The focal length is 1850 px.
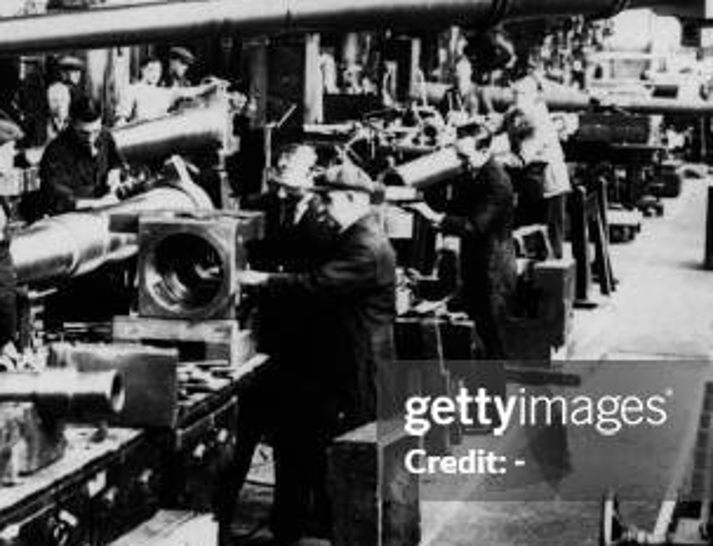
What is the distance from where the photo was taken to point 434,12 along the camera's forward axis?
415cm

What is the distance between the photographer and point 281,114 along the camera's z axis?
13.0 m

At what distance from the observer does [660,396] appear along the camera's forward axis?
11.4 m

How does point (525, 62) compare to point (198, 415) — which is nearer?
point (198, 415)

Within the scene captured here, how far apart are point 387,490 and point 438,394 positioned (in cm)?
199

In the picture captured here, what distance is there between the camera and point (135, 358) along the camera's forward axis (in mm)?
6074

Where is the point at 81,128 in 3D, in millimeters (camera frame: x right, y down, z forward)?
(-1579, -831, 10539)

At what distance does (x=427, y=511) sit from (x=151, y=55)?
10111 millimetres

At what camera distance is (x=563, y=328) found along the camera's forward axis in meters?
11.2

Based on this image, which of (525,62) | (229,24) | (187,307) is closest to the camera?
(229,24)

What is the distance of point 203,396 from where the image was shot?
667 cm

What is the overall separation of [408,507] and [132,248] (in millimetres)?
1553

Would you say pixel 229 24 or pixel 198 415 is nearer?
pixel 229 24

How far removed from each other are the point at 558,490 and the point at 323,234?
2247 millimetres

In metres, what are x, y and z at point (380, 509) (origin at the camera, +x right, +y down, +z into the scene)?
(0.09, 0.93, 7.27)

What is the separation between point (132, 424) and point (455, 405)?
12.5ft

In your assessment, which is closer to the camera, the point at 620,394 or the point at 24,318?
the point at 24,318

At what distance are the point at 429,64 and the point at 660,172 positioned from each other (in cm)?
358

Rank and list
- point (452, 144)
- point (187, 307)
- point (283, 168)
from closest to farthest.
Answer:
point (187, 307) → point (283, 168) → point (452, 144)

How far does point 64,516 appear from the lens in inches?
220

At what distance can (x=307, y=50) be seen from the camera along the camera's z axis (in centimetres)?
1290

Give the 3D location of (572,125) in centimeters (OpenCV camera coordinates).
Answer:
(196, -134, 1694)

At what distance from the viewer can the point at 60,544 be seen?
556 centimetres
